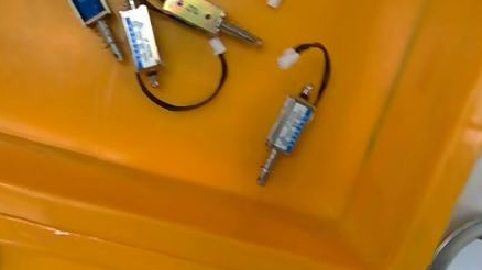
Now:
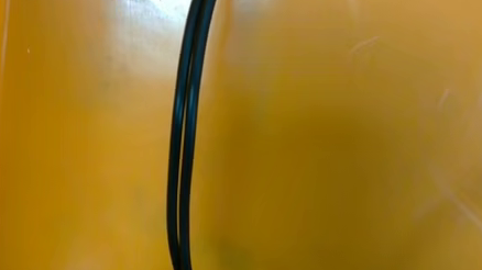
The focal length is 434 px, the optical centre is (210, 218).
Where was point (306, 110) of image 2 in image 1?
out of view
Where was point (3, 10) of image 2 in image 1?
out of view
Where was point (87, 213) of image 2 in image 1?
out of view
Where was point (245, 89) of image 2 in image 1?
out of view
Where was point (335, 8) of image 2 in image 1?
out of view
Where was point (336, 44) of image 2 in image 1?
out of view
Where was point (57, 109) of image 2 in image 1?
out of view
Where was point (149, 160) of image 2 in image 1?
out of view
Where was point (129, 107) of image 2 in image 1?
out of view
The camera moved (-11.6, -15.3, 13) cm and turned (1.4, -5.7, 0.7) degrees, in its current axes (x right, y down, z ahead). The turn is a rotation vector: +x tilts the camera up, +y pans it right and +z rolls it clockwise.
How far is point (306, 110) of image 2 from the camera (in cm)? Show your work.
Same point in image 1: out of view, so can't triangulate
Depth by eye ≈ 8.3 cm
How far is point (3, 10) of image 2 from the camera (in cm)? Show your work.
Same point in image 1: out of view, so can't triangulate
Depth by eye ≈ 8.0 cm
